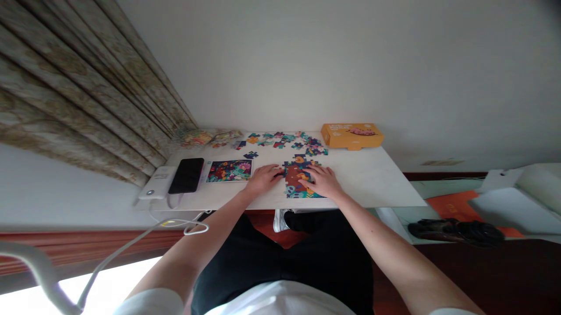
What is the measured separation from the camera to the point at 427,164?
3.674 feet

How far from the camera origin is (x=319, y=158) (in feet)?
1.81

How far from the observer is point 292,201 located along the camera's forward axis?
42.7cm

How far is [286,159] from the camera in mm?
549

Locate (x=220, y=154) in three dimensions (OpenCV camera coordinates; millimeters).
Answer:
(-237, -20, 566)

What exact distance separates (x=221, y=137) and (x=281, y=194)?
415 millimetres

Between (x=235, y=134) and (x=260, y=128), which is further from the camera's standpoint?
(x=260, y=128)

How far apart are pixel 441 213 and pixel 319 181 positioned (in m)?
0.73

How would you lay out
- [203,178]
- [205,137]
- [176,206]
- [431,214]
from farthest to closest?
[431,214] → [205,137] → [203,178] → [176,206]

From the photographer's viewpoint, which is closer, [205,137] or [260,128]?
[205,137]

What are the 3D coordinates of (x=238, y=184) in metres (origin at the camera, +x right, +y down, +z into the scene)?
(-0.138, 0.121, 0.478)

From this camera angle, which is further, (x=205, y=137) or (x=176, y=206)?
(x=205, y=137)

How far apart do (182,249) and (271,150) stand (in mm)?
455

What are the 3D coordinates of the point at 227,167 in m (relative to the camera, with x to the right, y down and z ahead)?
(-0.191, 0.049, 0.516)

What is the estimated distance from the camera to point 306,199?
430 millimetres

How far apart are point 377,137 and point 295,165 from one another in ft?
1.28

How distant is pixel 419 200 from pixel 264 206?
498mm

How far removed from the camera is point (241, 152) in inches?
22.56

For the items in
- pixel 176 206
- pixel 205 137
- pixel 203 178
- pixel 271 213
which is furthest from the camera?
pixel 271 213

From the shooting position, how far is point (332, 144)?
57.8cm

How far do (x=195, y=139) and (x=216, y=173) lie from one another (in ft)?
0.70

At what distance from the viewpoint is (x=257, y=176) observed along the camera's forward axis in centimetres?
44.4

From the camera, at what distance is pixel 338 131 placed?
585 mm
